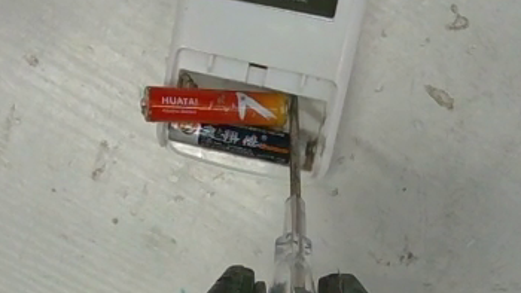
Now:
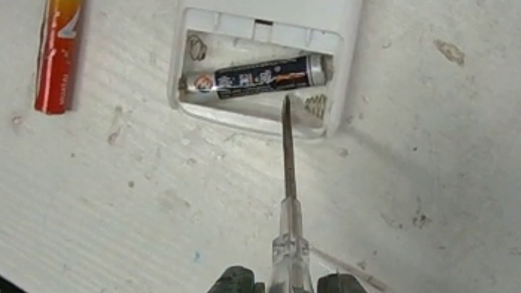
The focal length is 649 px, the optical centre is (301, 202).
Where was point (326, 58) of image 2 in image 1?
[319, 103]
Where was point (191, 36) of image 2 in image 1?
[183, 75]
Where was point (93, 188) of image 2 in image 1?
[74, 224]
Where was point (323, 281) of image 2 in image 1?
on the gripper
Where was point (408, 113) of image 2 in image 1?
[398, 155]
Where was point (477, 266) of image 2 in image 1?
out of view
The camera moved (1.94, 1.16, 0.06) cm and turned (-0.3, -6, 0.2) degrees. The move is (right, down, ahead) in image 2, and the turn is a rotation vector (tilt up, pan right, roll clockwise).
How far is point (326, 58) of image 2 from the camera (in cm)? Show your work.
Match in image 1: (319, 103)
Lens distortion: small
Without the rotation = (319, 103) rotated by (0.3, 6, -0.2) degrees = (387, 98)
Parallax in x = 387 - 326 = 61 px
Pixels from centre = 387 - 301 = 86 px
Depth = (focal length * move right - pixels from centre * move ahead) / parallax = (649 * 1.94 - 86 * 0.06) / 61 = (1259.06 - 5.16) / 61 = 1253.9 / 61 = 20.6 cm
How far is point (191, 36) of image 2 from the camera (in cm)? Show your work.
Match in image 1: (183, 75)
Lens distortion: small
Without the rotation = (183, 75) rotated by (0.3, 6, -0.2) degrees = (252, 73)
Parallax in x = 252 - 191 = 61 px
Pixels from centre = 252 - 301 = -49 px
Depth = (focal length * move right - pixels from centre * move ahead) / parallax = (649 * 1.94 - (-49) * 0.06) / 61 = (1259.06 - (-2.94)) / 61 = 1262 / 61 = 20.7 cm
